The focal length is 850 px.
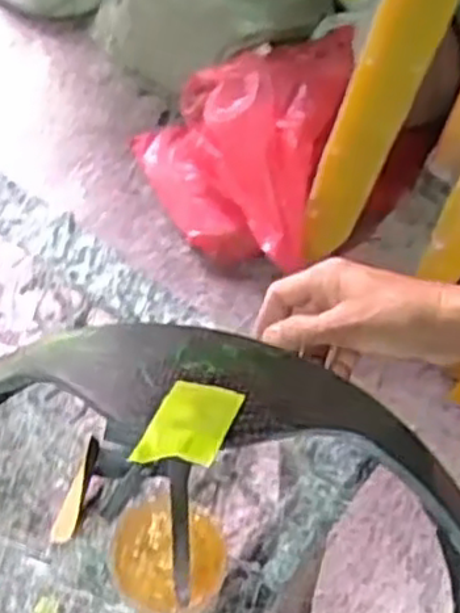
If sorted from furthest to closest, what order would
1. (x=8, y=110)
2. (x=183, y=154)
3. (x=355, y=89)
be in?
(x=8, y=110), (x=183, y=154), (x=355, y=89)

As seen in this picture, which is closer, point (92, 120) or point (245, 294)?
point (245, 294)

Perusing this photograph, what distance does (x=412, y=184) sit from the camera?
1.658m

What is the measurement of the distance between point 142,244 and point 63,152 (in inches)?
11.45

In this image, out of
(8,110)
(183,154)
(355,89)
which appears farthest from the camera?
(8,110)

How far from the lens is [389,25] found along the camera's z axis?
1209mm

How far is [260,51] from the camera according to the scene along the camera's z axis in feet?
5.145

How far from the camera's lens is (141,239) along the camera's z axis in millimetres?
1611

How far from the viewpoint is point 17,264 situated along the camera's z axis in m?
0.681

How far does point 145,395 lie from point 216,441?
25 mm

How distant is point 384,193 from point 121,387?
149.4cm

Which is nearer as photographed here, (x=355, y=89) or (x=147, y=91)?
(x=355, y=89)

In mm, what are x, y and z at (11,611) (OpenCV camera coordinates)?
(-157, 219, 592)

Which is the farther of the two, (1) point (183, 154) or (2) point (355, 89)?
(1) point (183, 154)

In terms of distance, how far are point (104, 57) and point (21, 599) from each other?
54.82 inches

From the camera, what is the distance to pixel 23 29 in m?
1.785

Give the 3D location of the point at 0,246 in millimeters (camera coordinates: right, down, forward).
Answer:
(-192, -51, 694)

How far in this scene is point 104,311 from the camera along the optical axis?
26.62 inches

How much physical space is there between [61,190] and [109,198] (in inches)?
4.37

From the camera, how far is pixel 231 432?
217mm

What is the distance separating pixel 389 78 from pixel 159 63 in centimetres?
60.4

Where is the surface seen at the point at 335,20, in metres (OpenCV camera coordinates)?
(0.186, -0.517, 1.578)

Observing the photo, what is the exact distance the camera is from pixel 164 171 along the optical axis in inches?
62.87
